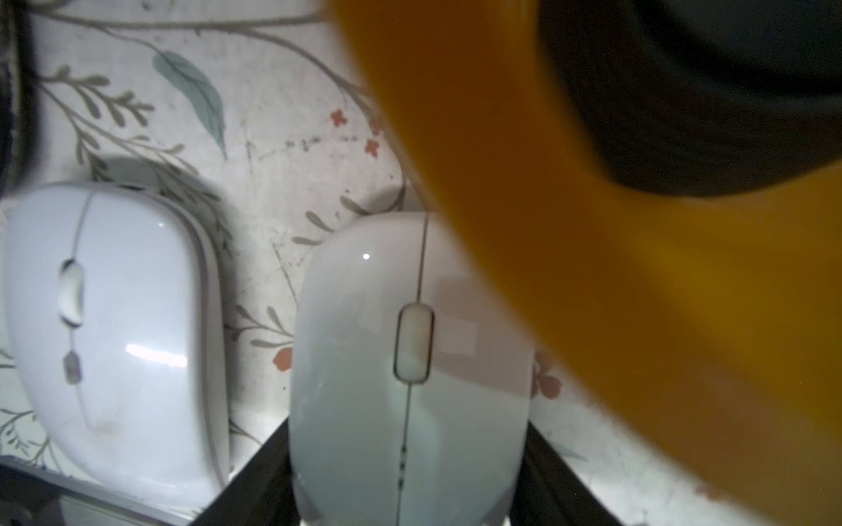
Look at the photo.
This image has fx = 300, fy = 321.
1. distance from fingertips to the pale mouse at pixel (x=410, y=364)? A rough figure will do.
The fingertips are 0.04 m from the pale mouse at pixel (x=410, y=364).
